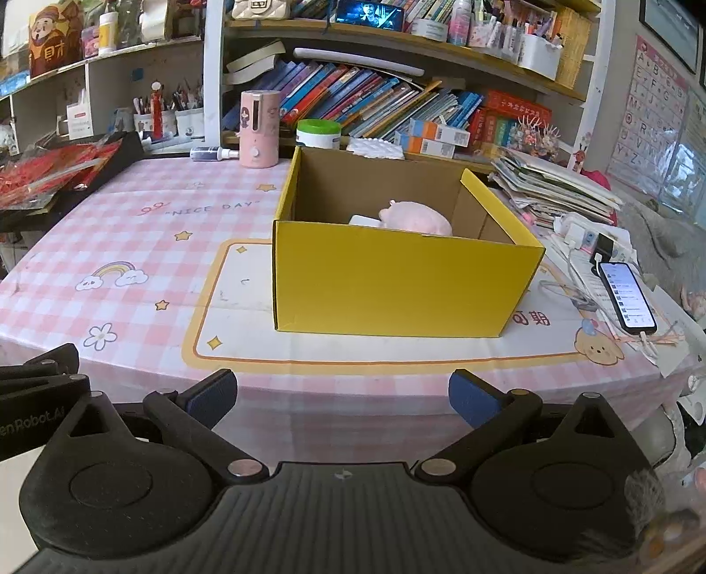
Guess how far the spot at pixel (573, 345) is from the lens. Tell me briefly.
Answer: It's 349 millimetres away.
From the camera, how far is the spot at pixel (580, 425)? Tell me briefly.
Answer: I'd estimate 63 millimetres.
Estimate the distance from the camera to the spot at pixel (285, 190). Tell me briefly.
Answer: It's about 289 millimetres away.
